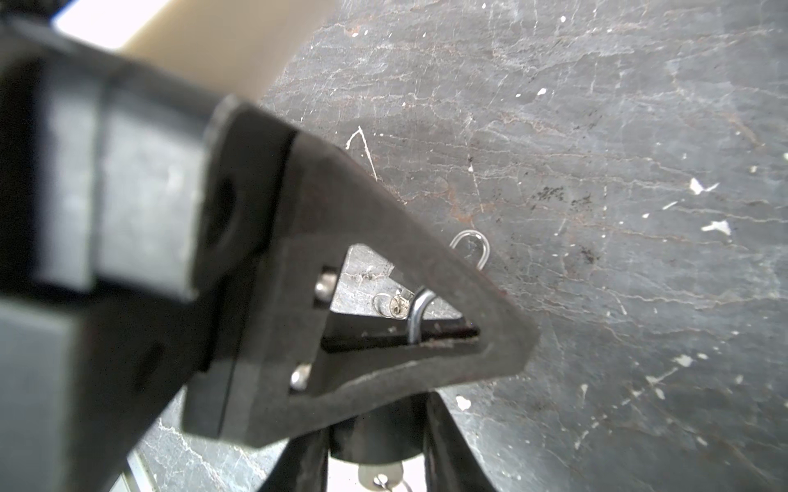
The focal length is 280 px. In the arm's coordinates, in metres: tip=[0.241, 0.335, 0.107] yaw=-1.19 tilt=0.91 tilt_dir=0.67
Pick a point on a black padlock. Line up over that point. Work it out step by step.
Black padlock: pixel (374, 429)
Spot straight below the gripper: (373, 403)
Error right in the picture: about 0.006 m
Error up in the picture: about -0.004 m
Picture right, in the arm's axes = (cos(yaw), sin(yaw)) = (cos(-1.19), sin(-1.19)) = (0.372, -0.928)
Picture up, in the arm's axes = (-sin(yaw), cos(yaw)) = (0.928, 0.372)
Move = error right * picture right + error up * picture up = 0.006 * (0.372, -0.928) + (-0.004) * (0.928, 0.372) = (-0.001, -0.007) m
Goal = tip + move = (0.241, 0.335) + (-0.001, -0.007) = (0.240, 0.328) m
Length of the move = sqrt((-0.001)^2 + (-0.007)^2) = 0.007 m
Already lined up (within 0.02 m)? 0.007 < 0.02, so yes
